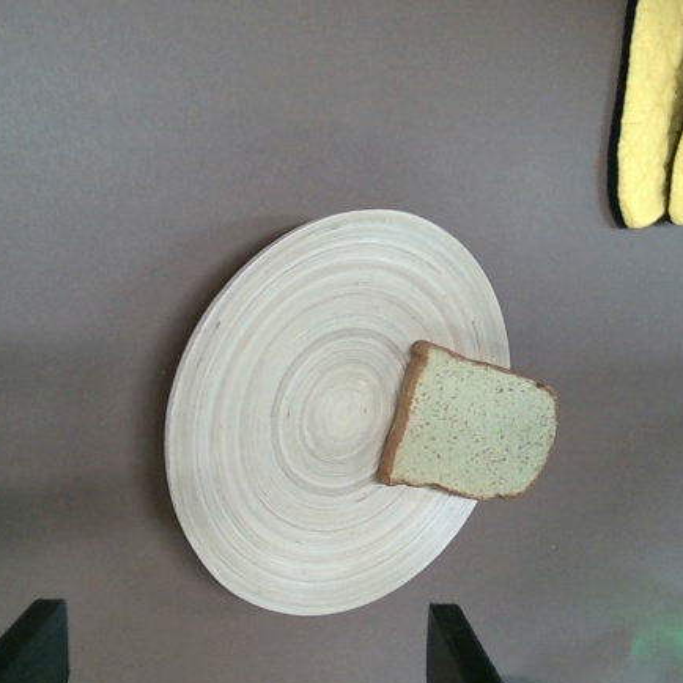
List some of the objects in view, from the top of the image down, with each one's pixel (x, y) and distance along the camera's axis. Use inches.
- round white wooden plate: [285, 391], 16.7 in
- bread slice: [463, 427], 19.1 in

